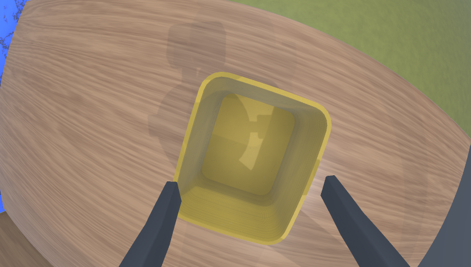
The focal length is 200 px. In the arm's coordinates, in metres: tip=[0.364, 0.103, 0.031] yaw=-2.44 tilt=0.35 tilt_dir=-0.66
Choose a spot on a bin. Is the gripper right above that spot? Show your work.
Bin: pixel (249, 158)
Going straight down, the gripper lands at: (250, 154)
Offset right in the picture ≈ -0.002 m
Offset up in the picture ≈ -0.004 m
Picture right, in the arm's axes = (cos(yaw), sin(yaw)) = (cos(-2.44), sin(-2.44)) = (-0.764, -0.645)
Picture up, in the arm's axes = (-sin(yaw), cos(yaw)) = (0.645, -0.764)
Move = offset right × picture right + offset up × picture up = -0.002 × (-0.764, -0.645) + (-0.004) × (0.645, -0.764) = (-0.001, 0.004) m
Target = tip + move = (0.364, 0.103) + (-0.001, 0.004) = (0.363, 0.107) m
Length of the move = √((-0.001)² + 0.004²) = 0.004 m
Lined up (within 0.02 m)? 0.004 < 0.02, so yes
